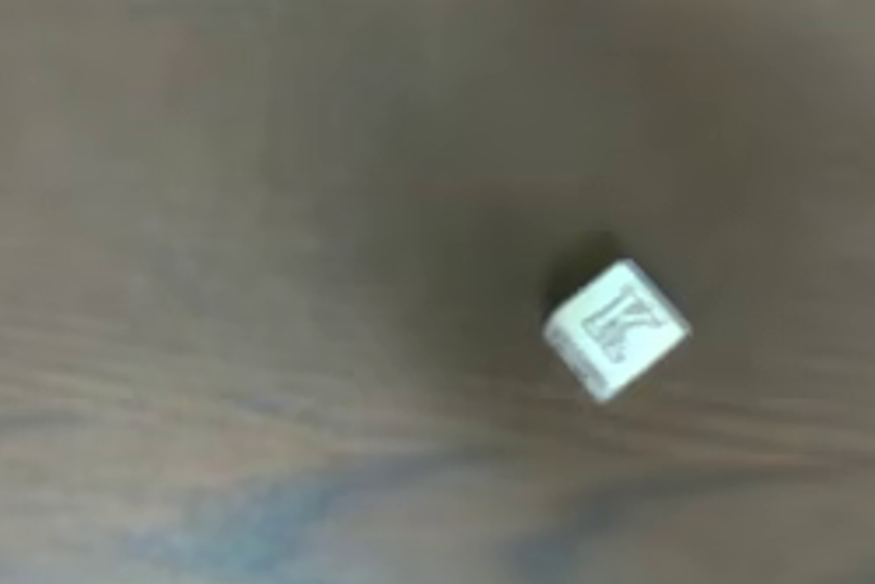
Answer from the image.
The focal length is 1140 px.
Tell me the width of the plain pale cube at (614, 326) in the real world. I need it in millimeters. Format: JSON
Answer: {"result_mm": 38}
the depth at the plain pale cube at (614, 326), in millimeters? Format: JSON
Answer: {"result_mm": 357}
